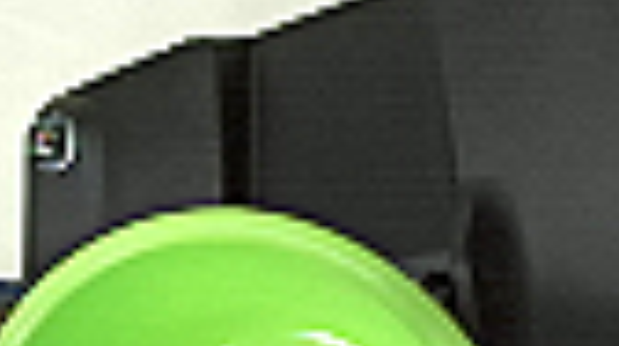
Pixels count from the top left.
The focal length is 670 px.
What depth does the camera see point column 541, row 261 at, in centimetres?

Roughly 38.2 cm.

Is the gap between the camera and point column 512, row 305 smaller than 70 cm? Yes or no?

Yes.

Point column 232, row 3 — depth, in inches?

Roughly 36.0 in.

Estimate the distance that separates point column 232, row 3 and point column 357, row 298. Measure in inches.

Roughly 32.0 in.

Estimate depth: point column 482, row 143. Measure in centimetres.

Roughly 42.1 cm.

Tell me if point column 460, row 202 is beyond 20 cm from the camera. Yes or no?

Yes.

